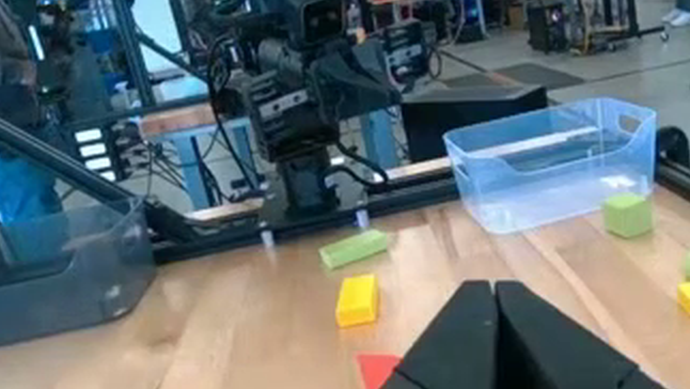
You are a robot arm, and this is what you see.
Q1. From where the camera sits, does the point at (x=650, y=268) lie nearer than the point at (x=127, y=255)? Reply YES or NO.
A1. YES

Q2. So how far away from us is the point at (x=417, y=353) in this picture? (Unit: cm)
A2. 7.8 cm

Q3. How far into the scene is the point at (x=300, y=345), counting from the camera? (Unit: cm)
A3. 55.1 cm

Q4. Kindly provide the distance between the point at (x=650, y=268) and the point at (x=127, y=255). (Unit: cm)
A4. 48.1 cm

